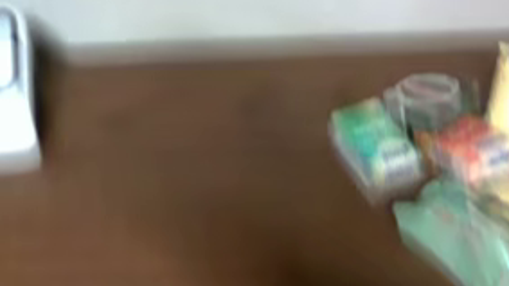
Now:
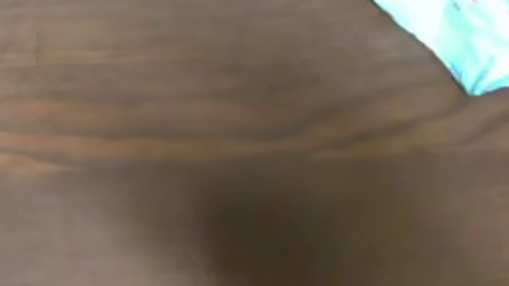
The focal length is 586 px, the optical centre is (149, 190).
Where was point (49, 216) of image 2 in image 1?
out of view
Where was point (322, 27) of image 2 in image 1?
[357, 245]
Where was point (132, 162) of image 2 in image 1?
out of view
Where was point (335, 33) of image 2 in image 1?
[367, 250]
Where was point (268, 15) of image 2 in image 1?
[312, 234]
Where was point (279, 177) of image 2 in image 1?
out of view
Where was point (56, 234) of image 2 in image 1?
out of view
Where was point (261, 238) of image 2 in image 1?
out of view
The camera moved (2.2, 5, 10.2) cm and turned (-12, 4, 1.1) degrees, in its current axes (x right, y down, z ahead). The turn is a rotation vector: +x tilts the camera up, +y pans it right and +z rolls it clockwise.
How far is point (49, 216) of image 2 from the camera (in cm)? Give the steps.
In image 1: out of view, so can't triangulate
Depth by eye ≈ 35.0 cm
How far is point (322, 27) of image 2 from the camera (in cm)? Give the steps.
In image 1: (357, 245)
Lens distortion: small
Without the rotation = (357, 245) rotated by (12, -4, -1.1) degrees = (312, 118)
Disparity in y = 118 - 27 = 91 px
Pixels from centre = 118 - 190 = -72 px
Depth = (focal length × move down - pixels from centre × move ahead) / disparity = (586 × 5 - (-72) × 10.2) / 91 = (2930 - (-734.4)) / 91 = 3664.4 / 91 = 40.3 cm
